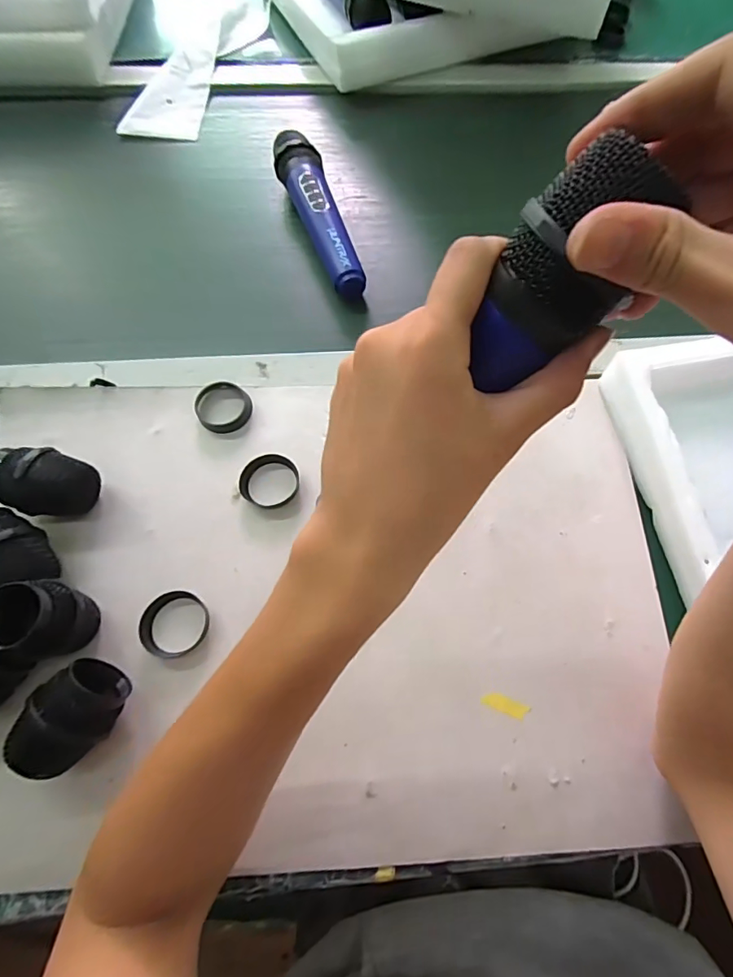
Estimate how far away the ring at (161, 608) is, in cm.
33.0
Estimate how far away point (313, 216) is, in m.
0.450
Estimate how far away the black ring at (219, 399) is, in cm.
38.9
